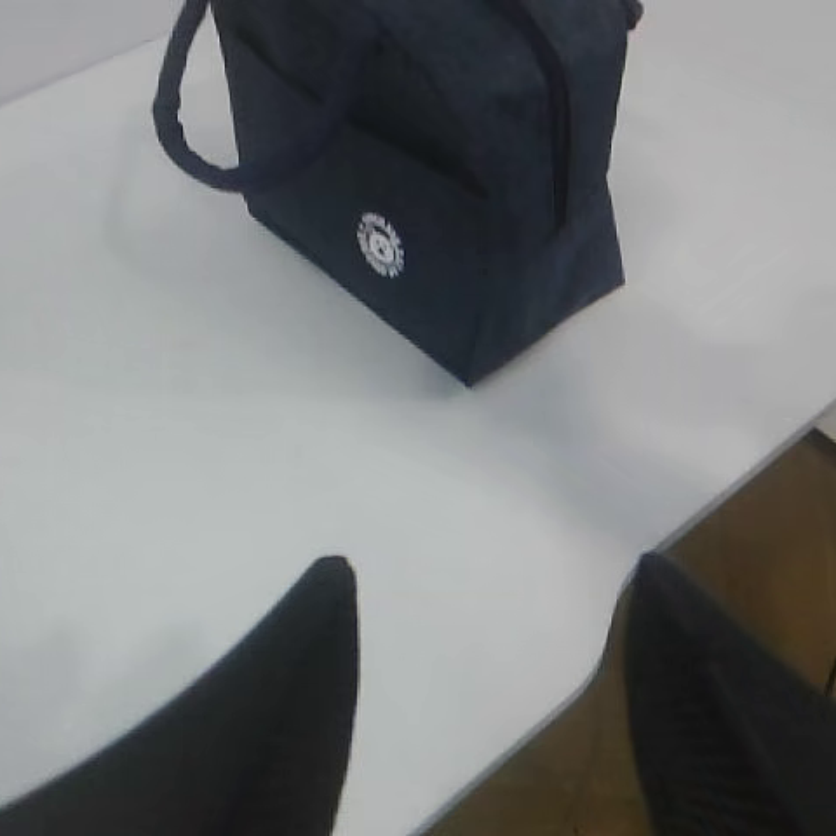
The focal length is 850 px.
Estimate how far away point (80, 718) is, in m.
0.370
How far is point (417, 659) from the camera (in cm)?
37.7
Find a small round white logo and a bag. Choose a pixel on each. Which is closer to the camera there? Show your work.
Small round white logo: pixel (380, 244), depth ≈ 44.0 cm
Bag: pixel (424, 140), depth ≈ 36.8 cm
Compare the depths: 36.8 < 44.0
Closer to the camera: bag
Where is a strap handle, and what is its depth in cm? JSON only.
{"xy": [256, 175], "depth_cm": 38.8}
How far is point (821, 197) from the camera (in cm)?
52.5
